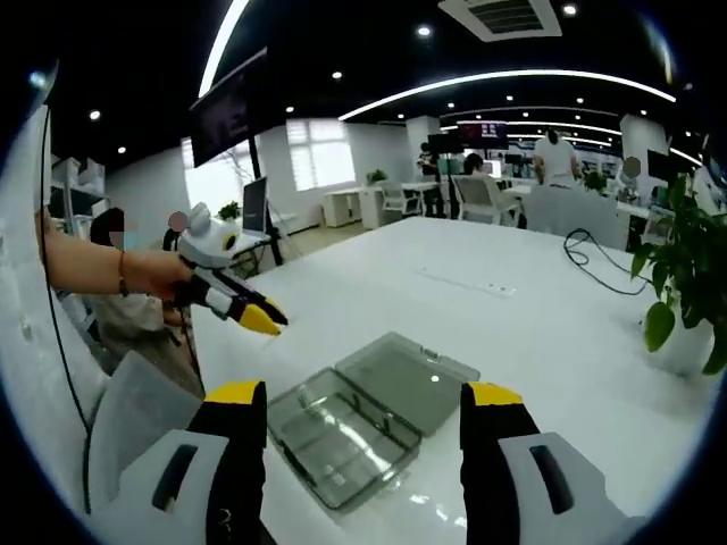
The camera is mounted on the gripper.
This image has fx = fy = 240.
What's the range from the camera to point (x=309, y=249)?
12.8 feet
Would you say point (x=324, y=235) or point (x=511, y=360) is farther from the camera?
point (x=324, y=235)
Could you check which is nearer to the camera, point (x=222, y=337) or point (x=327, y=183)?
point (x=222, y=337)
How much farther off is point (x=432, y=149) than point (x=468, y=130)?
4.3 feet
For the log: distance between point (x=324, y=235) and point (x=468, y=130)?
10.6 feet
